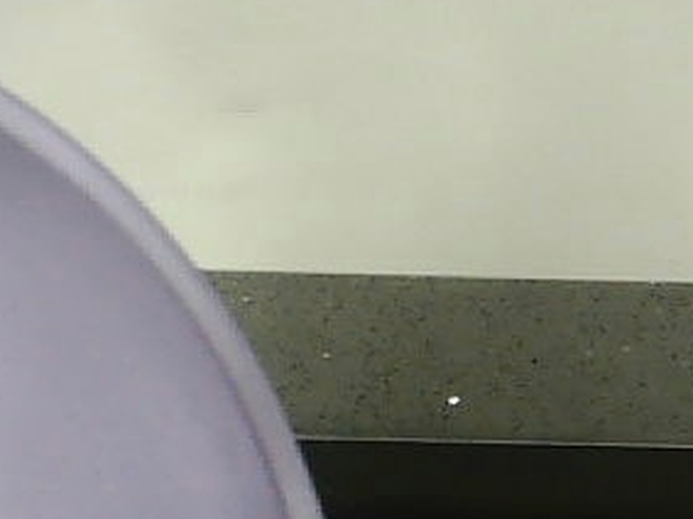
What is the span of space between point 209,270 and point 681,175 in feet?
0.748

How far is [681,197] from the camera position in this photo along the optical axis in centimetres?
56.5

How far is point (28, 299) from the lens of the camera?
0.143 m

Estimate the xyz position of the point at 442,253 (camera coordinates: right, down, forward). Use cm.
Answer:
(4.8, -0.3, 59.3)

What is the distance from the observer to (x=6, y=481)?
0.488 feet

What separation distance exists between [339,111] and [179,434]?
403mm

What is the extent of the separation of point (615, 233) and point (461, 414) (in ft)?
0.387

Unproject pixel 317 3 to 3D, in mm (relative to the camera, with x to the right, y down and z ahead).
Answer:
(-11, -102, 495)

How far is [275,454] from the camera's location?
0.115 m

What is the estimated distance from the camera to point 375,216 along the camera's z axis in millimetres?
577

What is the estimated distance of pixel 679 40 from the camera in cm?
50.4

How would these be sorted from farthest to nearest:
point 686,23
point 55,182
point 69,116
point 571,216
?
point 571,216
point 69,116
point 686,23
point 55,182

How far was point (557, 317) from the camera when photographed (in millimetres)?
585

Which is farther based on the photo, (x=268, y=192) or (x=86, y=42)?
(x=268, y=192)

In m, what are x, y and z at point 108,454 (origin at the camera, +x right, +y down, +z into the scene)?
(-0.028, 0.023, 0.144)

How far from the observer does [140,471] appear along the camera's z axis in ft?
0.468

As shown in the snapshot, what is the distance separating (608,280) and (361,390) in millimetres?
141

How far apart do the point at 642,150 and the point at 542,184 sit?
0.046m

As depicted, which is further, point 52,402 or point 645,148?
point 645,148

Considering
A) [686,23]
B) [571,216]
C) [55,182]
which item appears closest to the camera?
[55,182]

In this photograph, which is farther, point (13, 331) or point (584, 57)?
point (584, 57)

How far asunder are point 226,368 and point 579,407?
17.54 inches

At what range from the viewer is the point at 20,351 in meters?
0.145
